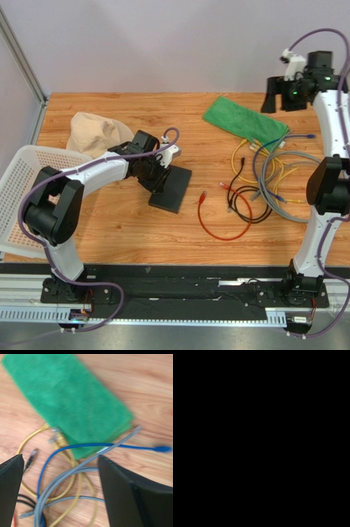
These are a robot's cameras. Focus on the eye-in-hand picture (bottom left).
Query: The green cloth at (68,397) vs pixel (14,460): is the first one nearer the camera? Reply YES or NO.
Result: NO
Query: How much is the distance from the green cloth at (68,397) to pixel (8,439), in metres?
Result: 0.181 metres
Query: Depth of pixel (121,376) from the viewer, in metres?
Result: 0.342 metres
